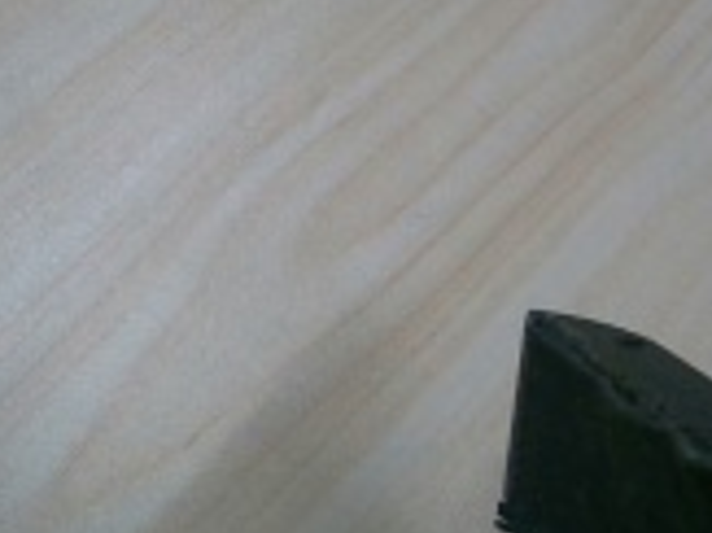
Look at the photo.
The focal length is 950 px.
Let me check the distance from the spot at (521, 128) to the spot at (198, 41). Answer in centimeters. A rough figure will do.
It's about 5 cm.
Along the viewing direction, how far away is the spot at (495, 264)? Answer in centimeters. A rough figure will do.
The spot at (495, 264) sits about 14 cm away.
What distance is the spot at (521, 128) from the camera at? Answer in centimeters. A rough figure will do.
Depth: 16 cm.
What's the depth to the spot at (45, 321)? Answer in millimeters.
It's roughly 117 mm from the lens.
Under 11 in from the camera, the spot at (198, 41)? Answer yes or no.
yes
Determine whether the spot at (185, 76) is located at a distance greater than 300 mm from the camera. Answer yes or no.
no
